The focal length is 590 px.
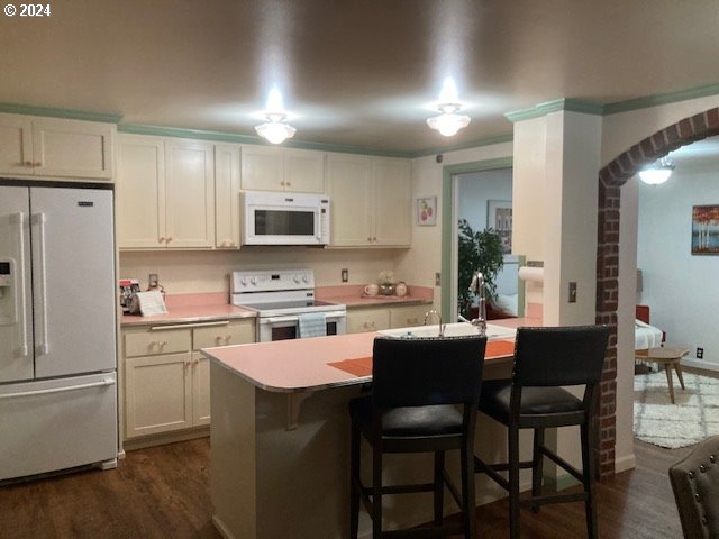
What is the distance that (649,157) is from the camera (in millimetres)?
3217

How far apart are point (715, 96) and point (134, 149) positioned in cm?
353

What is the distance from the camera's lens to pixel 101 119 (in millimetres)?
3607

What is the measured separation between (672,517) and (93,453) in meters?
3.32

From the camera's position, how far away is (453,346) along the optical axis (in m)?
2.21

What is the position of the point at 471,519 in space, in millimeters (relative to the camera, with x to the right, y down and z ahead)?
(451, 1008, 2369)

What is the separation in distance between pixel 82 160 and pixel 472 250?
3697 millimetres

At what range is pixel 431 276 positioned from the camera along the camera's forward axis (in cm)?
524

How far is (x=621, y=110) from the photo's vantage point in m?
3.29

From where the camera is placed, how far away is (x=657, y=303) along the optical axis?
691 cm

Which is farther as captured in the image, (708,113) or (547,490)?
(547,490)

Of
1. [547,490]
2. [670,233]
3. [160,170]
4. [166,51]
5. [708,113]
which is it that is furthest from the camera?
[670,233]

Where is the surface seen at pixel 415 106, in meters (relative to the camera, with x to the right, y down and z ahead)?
(0.32, -0.94, 3.38)

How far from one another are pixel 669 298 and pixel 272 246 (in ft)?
15.6

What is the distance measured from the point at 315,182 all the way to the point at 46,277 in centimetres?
221

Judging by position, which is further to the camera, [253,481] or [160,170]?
[160,170]

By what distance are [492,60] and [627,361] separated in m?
2.13

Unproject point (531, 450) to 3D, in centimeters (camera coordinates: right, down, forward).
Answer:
(97, 103, 332)

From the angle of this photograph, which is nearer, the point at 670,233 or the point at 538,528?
the point at 538,528

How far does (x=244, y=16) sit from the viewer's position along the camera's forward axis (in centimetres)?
198

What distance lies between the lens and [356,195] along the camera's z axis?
515 cm

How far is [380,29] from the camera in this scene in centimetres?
211

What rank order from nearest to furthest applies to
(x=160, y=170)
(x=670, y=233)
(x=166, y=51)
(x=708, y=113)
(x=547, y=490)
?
(x=166, y=51) → (x=708, y=113) → (x=547, y=490) → (x=160, y=170) → (x=670, y=233)
